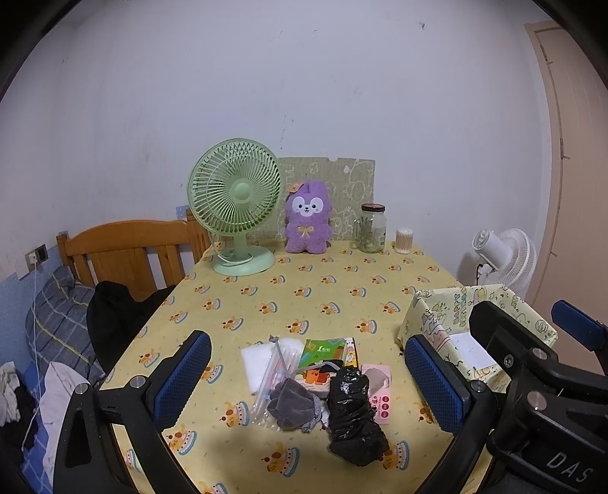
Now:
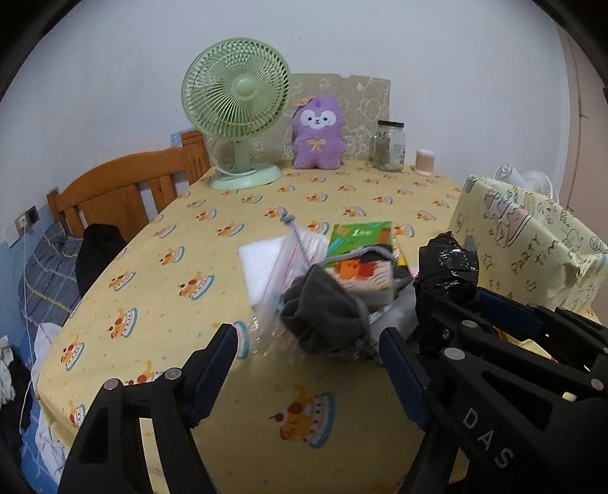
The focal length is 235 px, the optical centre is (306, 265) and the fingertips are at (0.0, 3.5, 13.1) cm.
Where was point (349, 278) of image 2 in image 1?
[311, 382]
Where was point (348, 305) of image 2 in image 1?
[307, 401]
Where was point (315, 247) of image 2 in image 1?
[292, 357]
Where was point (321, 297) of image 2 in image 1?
[289, 400]
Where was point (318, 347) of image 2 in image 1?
[287, 425]
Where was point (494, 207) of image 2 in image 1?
[427, 325]
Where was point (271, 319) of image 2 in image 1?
[263, 404]
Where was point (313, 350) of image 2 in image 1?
[284, 427]
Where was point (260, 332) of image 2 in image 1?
[257, 411]
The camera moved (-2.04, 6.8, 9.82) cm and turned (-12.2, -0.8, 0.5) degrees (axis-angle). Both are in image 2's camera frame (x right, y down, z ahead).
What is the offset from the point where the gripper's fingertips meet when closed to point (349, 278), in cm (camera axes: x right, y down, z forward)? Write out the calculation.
In image 1: (311, 382)
Lens distortion: too large to triangulate
Estimated depth ≈ 16.1 cm
Right of the camera = (x - centre x) × depth / focal length = (349 - 306) × 16.1 / 235 = 2.9 cm
Down from the camera = (y - centre y) × depth / focal length = (278 - 265) × 16.1 / 235 = 0.9 cm
Offset = (right, down, depth) - fingertips = (2.9, 0.9, 16.1) - (0.0, 3.5, 13.1) = (2.9, -2.6, 3.0) cm
If I closed now, would that point be between the fingertips? no
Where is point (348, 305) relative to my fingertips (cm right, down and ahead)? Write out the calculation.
In image 1: (307, 401)
Lens distortion: large, but it has little effect on this depth
Without the rotation = (307, 401) rotated by (12.2, 0.8, -0.5) degrees = (311, 341)
Parallax in x = 311 - 348 = -37 px
Pixels from centre = 311 - 306 = 5 px
Depth = (focal length × move right - pixels from centre × move ahead) / parallax = (235 × (-2.04) - 5 × 9.82) / (-37) = (-479.4 - 49.1) / (-37) = -528.5 / (-37) = 14.3 cm
Right of the camera = (x - centre x) × depth / focal length = (348 - 306) × 14.3 / 235 = 2.6 cm
Down from the camera = (y - centre y) × depth / focal length = (305 - 265) × 14.3 / 235 = 2.4 cm
Offset = (right, down, depth) - fingertips = (2.6, 2.4, 14.3) - (0.0, 3.5, 13.1) = (2.6, -1.1, 1.2) cm
If I closed now, would that point be between the fingertips? maybe
